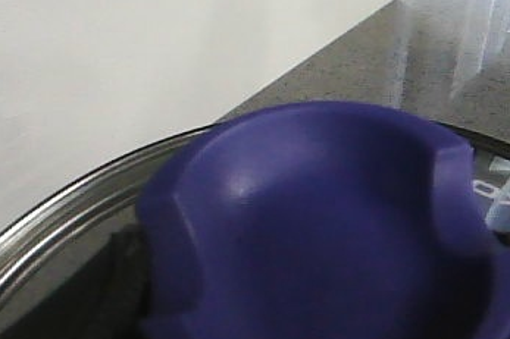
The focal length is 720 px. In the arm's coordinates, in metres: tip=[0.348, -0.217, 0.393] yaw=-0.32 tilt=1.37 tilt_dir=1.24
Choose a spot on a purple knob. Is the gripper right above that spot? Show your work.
Purple knob: at (332, 257)
Spot straight below the gripper: (321, 279)
Offset right in the image ≈ 0.001 m
Offset up in the image ≈ -0.008 m (as if seen from straight overhead; perspective puts the point's pixel above the landing spot)
Image right, in the arm's axes = (cos(yaw), sin(yaw)) = (cos(-0.32), sin(-0.32)) = (0.949, -0.315)
Image up, in the arm's axes = (-sin(yaw), cos(yaw)) = (0.315, 0.949)
Move = offset right × image right + offset up × image up = 0.001 × (0.949, -0.315) + (-0.008) × (0.315, 0.949) = (-0.002, -0.008) m
Goal = tip + move = (0.348, -0.217) + (-0.002, -0.008) = (0.346, -0.225) m
Distance to move = √((-0.002)² + (-0.008)²) = 0.008 m
Lined up (within 0.02 m)? 0.008 < 0.02, so yes
